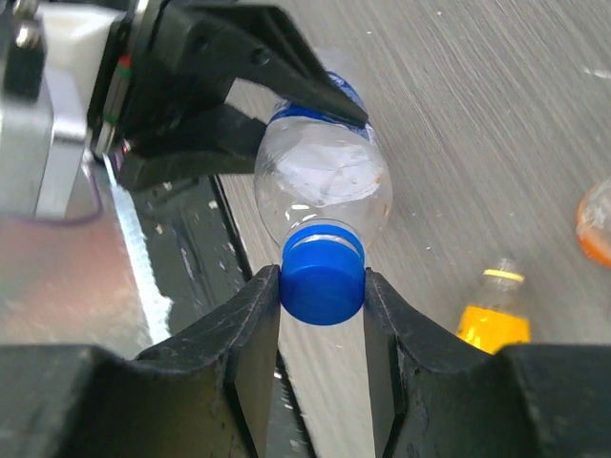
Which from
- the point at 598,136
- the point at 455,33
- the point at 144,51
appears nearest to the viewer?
the point at 144,51

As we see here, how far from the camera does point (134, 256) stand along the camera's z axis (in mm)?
491

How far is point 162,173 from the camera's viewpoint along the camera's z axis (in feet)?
0.648

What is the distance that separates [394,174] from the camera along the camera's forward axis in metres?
0.398

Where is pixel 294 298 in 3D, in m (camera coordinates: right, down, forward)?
(-0.003, 0.022, 0.130)

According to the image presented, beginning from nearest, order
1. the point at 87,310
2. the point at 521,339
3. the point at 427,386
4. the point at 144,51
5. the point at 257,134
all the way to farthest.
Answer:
the point at 427,386
the point at 144,51
the point at 257,134
the point at 521,339
the point at 87,310

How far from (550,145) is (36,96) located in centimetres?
37.5

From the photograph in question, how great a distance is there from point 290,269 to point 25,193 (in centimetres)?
8.6

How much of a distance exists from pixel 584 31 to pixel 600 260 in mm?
212

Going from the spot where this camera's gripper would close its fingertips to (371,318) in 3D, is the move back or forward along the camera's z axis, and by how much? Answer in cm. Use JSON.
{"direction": "back", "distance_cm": 3.5}

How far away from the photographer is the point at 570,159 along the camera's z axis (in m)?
0.344

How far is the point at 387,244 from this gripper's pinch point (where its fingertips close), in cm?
25.1

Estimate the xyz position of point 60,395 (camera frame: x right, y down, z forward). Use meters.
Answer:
(-0.020, 0.014, 0.035)

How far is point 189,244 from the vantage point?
0.467 m

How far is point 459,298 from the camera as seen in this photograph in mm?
358

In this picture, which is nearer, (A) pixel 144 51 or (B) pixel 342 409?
(A) pixel 144 51

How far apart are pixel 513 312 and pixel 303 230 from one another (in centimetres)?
24.4

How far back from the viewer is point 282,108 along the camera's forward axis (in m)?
0.221

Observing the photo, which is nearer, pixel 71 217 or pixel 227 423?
pixel 227 423

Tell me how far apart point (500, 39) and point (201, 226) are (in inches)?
14.18

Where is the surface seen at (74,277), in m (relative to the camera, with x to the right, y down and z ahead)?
(-0.281, 0.059, 0.518)

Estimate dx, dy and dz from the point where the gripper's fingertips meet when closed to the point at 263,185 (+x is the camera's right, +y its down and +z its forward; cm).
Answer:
(-2.4, -3.6, 3.2)

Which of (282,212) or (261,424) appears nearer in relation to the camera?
(261,424)

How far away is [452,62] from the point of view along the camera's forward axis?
397 millimetres

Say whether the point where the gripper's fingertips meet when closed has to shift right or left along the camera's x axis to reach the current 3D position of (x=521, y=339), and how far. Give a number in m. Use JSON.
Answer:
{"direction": "right", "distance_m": 0.157}

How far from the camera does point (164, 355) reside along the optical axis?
0.072 metres

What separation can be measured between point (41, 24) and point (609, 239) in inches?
13.35
